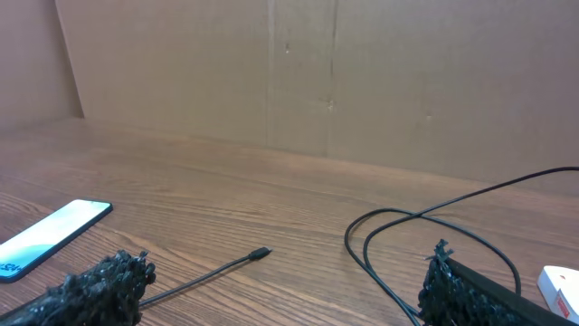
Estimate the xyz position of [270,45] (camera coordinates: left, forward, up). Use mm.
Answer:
(36, 626, 247)

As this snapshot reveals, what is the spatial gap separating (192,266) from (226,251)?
1.80 inches

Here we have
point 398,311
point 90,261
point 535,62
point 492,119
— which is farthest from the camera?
point 492,119

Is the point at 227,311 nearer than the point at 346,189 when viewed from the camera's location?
Yes

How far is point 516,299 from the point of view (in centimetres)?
6.5

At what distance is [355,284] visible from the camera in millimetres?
328

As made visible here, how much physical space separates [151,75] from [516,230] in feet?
2.782

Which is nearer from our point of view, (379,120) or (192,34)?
(379,120)

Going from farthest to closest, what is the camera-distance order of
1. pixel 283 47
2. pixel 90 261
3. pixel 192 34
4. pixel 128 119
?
pixel 128 119
pixel 192 34
pixel 283 47
pixel 90 261

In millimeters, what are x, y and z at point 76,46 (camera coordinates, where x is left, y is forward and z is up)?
(620, 855, 338)

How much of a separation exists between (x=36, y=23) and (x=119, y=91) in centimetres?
31.9

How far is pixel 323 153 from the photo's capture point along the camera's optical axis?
2.179 ft

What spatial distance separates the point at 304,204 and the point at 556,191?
451mm

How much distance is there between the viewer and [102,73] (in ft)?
2.792

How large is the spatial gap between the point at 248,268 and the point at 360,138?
378 mm

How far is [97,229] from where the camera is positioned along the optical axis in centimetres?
41.9

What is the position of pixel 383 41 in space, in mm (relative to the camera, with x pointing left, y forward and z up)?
(-177, 538, 221)

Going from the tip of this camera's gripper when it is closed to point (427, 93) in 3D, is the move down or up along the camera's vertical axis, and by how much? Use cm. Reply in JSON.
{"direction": "up", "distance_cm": 16.0}

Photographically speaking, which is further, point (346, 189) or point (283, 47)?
point (283, 47)

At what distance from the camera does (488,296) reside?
0.221 ft

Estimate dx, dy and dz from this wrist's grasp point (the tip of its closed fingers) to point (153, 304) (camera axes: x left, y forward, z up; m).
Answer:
(0.139, 0.209, -0.115)

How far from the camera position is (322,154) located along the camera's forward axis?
66.6 centimetres

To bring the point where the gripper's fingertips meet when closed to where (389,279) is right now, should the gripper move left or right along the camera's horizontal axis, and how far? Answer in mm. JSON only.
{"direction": "right", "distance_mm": 118}

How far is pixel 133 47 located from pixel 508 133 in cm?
87.7

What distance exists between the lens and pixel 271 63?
0.639 meters

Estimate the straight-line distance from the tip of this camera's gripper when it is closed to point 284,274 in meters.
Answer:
0.265

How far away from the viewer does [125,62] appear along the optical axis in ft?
2.637
